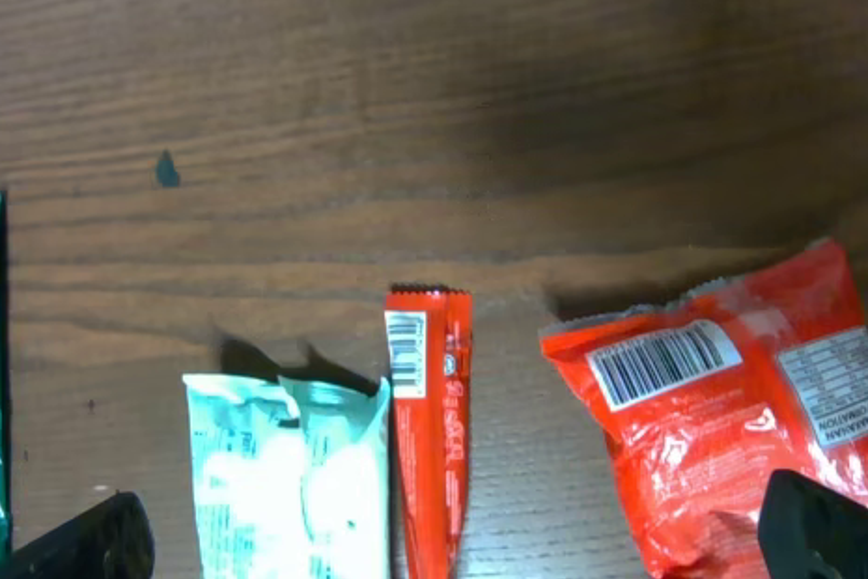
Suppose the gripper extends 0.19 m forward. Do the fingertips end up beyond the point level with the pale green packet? yes
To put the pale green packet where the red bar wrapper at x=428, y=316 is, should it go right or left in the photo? right
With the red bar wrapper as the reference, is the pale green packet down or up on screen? down
